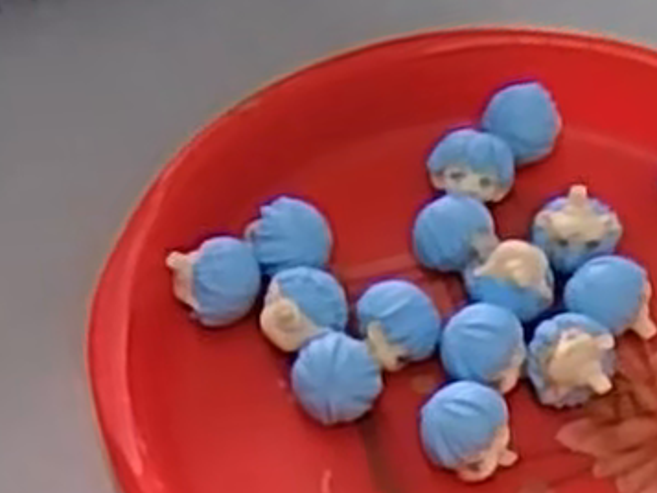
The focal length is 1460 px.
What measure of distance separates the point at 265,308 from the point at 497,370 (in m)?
0.076

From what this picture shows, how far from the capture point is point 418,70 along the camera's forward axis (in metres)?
0.526

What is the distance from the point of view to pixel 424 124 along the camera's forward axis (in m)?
0.529

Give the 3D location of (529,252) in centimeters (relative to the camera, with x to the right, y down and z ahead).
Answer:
(6.4, 0.2, 46.7)

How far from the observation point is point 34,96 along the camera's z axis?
1.902 ft

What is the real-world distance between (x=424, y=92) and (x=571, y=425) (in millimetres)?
140

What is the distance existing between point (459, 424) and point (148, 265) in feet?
0.384

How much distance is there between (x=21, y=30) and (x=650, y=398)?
11.63 inches

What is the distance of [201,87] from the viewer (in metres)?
0.583

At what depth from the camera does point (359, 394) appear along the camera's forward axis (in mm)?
444

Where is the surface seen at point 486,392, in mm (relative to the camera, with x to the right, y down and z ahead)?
(48, 44, 438)

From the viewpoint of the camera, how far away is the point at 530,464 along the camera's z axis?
44.6 cm

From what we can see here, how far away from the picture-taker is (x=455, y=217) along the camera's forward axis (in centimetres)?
48.2

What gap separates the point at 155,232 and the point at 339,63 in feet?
0.310

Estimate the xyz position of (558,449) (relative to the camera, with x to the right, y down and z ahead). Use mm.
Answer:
(72, 63, 451)

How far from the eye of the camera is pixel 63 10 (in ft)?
1.966

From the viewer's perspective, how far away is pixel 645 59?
20.24 inches

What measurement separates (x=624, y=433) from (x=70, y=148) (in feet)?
0.798
